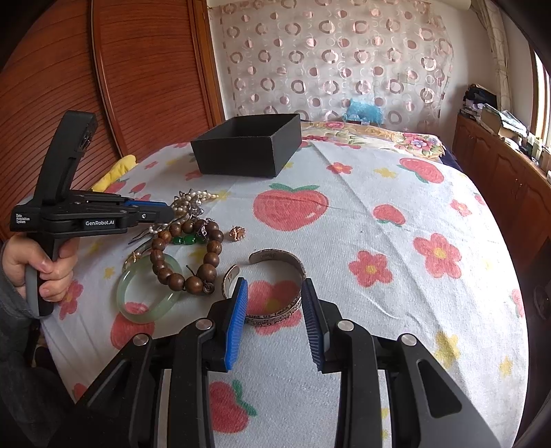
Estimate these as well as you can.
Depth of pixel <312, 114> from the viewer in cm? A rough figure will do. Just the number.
187
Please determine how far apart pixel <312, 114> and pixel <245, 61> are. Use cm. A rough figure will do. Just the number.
92
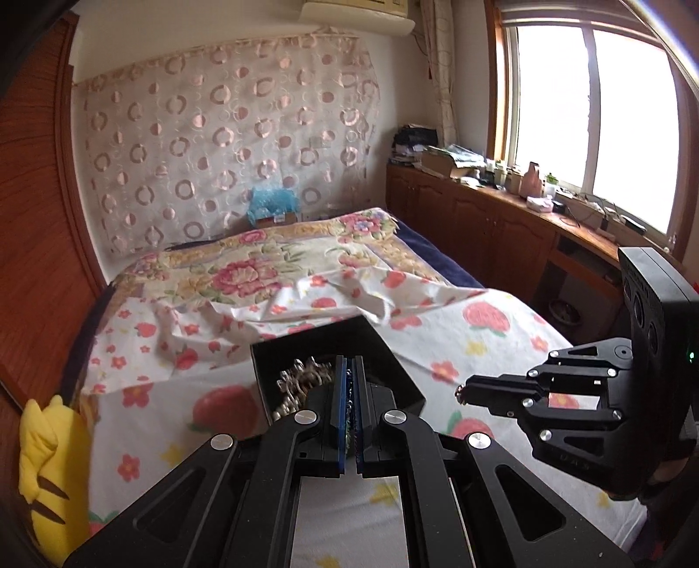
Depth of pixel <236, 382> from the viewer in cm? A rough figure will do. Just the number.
28
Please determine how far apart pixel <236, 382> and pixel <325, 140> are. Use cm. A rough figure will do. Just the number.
196
